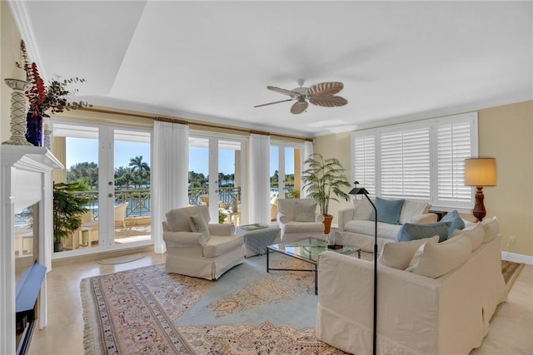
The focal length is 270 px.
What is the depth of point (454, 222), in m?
2.553
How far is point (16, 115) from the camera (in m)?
1.431
